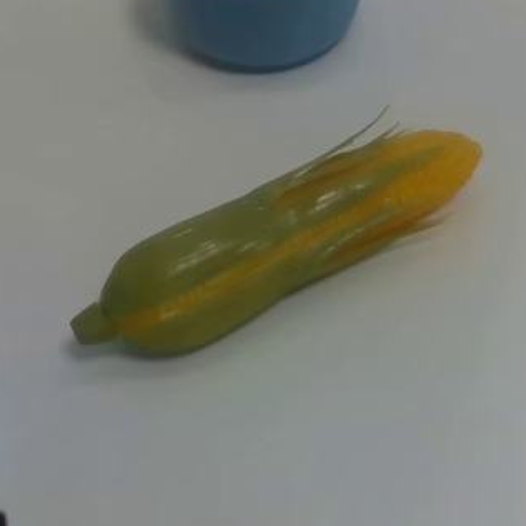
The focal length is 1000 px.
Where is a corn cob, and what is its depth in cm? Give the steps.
Pixel: (277, 247)
Edge pixels: (80, 344), (465, 136)
Size in the image = √((465 − 80)² + (344 − 136)²) = 438 px
Physical size ≈ 19.9 cm
Distance from the camera = focal length × physical size ÷ size in the image = 1000 × 19.9 ÷ 438 = 45.4 cm
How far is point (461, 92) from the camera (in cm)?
54.3
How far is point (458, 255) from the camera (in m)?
0.476
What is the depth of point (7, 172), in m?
0.505
